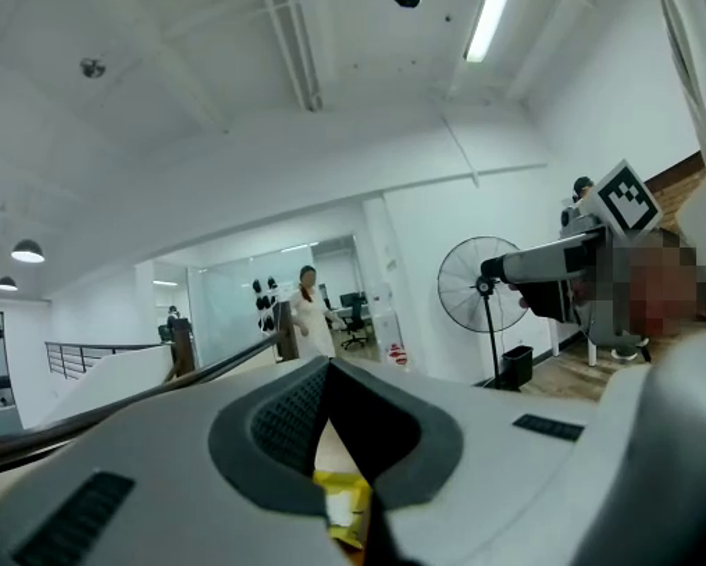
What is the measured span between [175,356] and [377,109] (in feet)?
12.48

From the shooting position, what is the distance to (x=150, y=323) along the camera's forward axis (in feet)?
7.94

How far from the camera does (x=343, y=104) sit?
196.8cm

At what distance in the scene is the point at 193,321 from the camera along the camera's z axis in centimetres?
354.1

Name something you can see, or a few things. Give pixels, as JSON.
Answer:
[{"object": "yellow tray", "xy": [343, 504]}]

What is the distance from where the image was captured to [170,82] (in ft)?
3.40

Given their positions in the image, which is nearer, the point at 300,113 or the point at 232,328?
the point at 300,113

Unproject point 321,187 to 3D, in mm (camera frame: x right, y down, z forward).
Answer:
(-305, -974, 1973)

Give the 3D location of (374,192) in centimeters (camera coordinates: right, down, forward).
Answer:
(23.0, -89.4, 197.8)

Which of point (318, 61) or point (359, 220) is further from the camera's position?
point (359, 220)

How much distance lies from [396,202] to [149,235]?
3151 mm

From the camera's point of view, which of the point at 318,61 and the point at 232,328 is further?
the point at 232,328

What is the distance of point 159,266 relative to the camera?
115.54 inches

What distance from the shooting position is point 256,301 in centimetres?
393.6

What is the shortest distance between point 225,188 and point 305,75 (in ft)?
5.03

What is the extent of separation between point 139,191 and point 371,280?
406.8 centimetres

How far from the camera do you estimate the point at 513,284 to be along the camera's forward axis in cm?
25.6

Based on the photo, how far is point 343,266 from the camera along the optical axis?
6.46 meters
